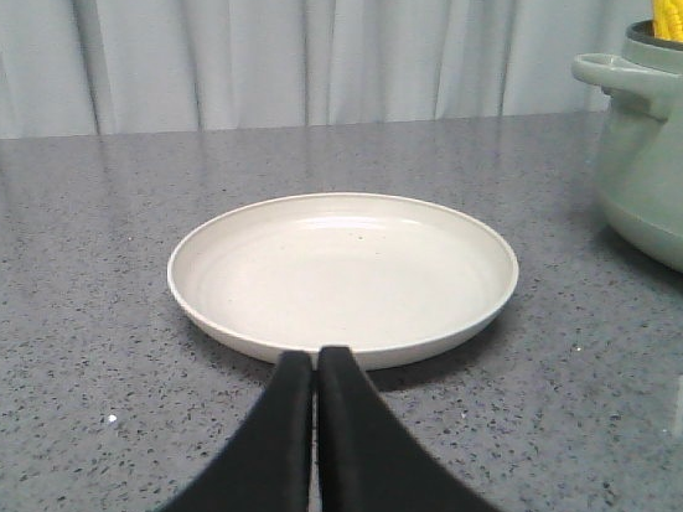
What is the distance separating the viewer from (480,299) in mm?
339

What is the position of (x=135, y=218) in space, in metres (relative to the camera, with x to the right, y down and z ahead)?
(-0.165, -0.030, 0.485)

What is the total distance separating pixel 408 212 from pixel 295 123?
0.363 metres

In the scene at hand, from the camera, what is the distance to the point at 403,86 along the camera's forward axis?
2.475 feet

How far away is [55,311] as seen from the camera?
14.08 inches

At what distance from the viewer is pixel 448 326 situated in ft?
1.071

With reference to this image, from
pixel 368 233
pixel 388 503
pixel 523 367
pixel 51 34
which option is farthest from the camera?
pixel 51 34

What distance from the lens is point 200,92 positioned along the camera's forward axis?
0.730 m

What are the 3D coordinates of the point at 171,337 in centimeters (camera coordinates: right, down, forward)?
(-9.2, 4.4, 33.1)

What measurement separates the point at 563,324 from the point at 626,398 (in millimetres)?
61

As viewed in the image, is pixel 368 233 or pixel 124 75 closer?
pixel 368 233

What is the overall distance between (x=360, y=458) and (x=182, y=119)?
704 millimetres

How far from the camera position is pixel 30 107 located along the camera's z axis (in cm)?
69.7

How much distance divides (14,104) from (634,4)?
0.741m

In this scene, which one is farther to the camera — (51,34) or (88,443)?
(51,34)

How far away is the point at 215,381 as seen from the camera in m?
0.297

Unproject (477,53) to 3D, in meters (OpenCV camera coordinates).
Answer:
(0.162, -0.241, 0.736)

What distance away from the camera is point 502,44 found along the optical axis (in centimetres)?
74.5

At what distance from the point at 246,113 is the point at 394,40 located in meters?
0.199

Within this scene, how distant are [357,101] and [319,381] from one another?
674mm

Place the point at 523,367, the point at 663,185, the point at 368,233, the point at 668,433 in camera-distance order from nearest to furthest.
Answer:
the point at 668,433, the point at 523,367, the point at 663,185, the point at 368,233

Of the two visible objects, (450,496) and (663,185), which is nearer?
(450,496)

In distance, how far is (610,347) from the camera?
1.058ft
